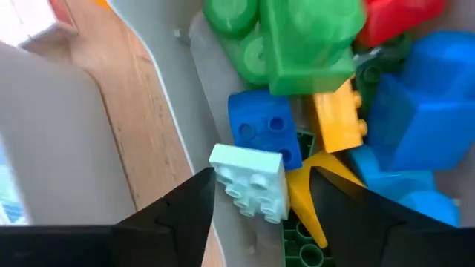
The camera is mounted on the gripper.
Query: From the wrist camera view, how far is the pale mint brick at 251,180 from the fingertips, in cm? Number only.
Result: 0.5
